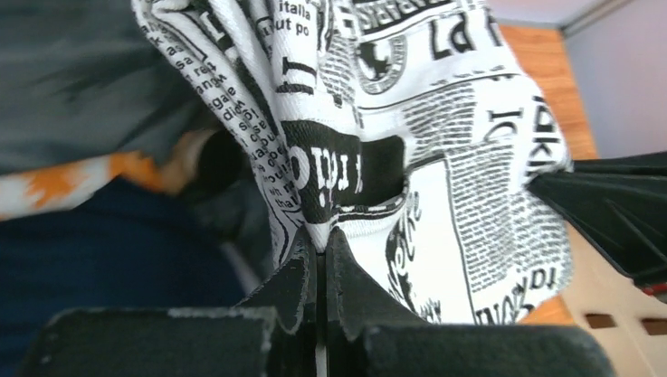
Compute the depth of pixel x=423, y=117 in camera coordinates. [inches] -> 7.6
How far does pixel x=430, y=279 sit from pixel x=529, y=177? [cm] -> 8.4
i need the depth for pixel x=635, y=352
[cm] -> 56.3
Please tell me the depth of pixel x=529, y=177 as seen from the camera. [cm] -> 22.0
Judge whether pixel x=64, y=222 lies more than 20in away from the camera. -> no
